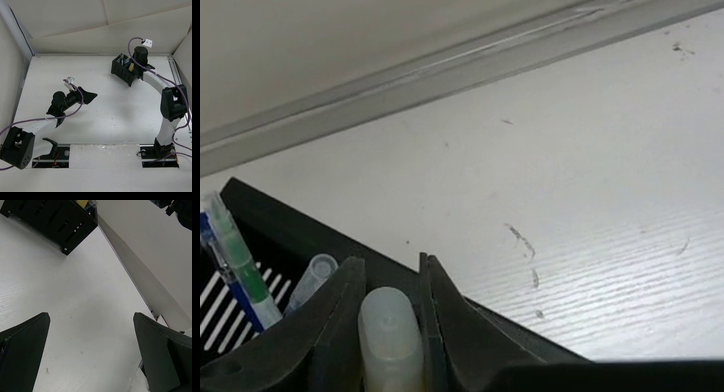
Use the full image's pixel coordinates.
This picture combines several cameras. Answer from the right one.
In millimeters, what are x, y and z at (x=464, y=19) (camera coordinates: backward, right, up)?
(-396, 1, 134)

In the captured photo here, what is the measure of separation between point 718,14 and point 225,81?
1.185ft

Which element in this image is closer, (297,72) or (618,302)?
(618,302)

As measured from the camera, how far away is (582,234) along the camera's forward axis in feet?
1.10

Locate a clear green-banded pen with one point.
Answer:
[225, 230]

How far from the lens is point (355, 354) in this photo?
0.328ft

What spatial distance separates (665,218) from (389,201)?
179 millimetres

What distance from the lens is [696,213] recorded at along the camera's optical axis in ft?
1.10

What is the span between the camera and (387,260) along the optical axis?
0.674 feet

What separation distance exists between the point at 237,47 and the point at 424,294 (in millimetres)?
305

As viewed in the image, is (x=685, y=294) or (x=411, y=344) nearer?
(x=411, y=344)

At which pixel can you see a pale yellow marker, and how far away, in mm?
(394,388), 116 mm

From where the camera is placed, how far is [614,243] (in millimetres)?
332

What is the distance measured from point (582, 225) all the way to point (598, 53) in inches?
5.28

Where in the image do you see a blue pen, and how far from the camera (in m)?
(244, 300), 0.221 m

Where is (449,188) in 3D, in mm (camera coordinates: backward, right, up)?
(-359, -9, 5)

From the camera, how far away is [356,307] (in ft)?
0.36

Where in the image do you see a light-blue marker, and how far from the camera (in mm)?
(311,276), 195 mm

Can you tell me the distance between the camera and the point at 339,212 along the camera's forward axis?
0.36 m

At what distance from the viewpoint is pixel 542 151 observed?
0.36 m

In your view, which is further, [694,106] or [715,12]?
[715,12]
